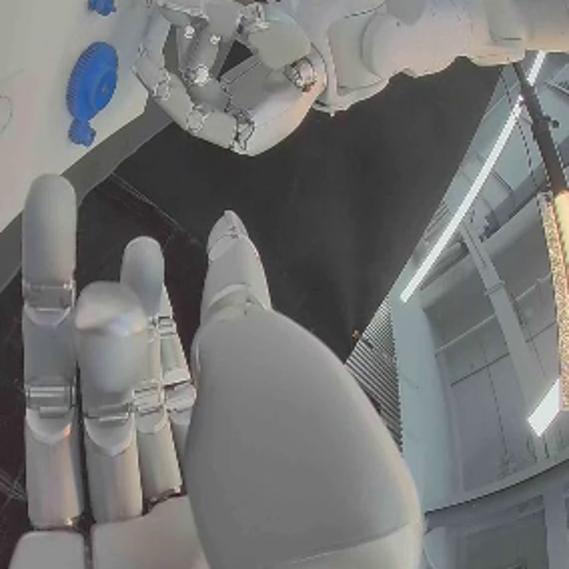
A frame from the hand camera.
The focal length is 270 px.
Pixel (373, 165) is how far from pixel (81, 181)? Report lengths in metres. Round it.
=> 0.98 metres or so.
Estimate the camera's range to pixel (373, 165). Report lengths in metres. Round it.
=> Roughly 1.00 metres.
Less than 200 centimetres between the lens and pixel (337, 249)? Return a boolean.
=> True
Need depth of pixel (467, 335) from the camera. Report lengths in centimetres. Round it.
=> Close to 271 centimetres.
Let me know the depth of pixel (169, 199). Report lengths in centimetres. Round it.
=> About 95 centimetres.
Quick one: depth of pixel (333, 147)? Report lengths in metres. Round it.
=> Looks like 0.96 metres.
